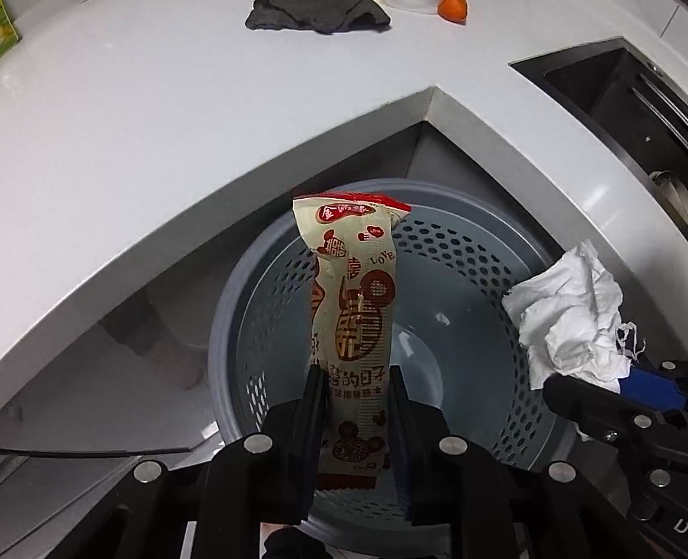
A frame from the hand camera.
The depth offset of the spot at pixel [555, 41] relative to the white counter at [147, 85] is 84 mm.
The depth offset of the spot at pixel [484, 400] relative to the orange fruit at [454, 7] is 85 mm.
The depth offset of the grey perforated trash bin at [247, 303] relative to the towel at [572, 315] is 109 mm.
The depth offset of the spot at pixel [455, 336] relative to the spot at pixel [558, 232] is 183 mm.
The depth offset of the dark rag at [318, 12] relative to the spot at pixel [376, 216] is 122 mm.
From the orange fruit at [454, 7] to the white counter at [147, 85] it is 284 mm.
From where the picture was taken, the spot at pixel [259, 113] is about 202 mm away.
The spot at pixel [365, 512] sits 211 mm from the camera.
